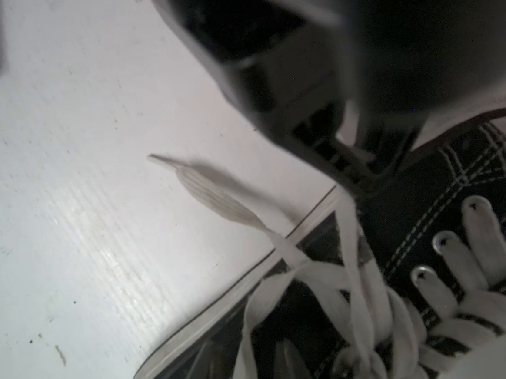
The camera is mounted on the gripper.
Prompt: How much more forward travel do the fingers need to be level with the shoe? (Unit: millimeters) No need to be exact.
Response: 30 millimeters

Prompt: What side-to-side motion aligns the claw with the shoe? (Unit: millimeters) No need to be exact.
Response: 64 millimeters to the right

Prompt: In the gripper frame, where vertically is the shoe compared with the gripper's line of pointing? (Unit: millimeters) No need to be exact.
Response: 5 millimeters up

